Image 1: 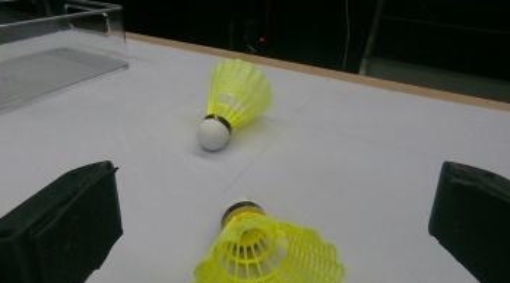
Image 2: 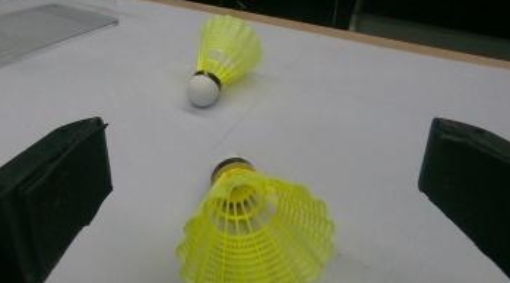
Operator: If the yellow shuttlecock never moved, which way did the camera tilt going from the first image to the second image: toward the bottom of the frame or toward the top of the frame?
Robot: toward the bottom of the frame
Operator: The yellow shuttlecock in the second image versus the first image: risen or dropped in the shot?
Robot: risen
